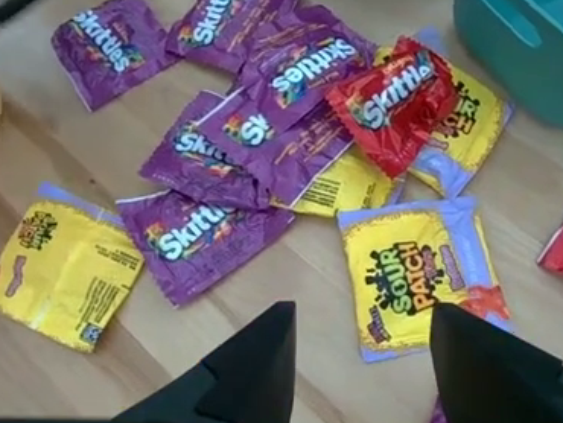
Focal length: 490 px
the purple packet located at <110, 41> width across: 6.9 cm
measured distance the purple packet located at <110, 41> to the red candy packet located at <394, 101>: 20.5 cm
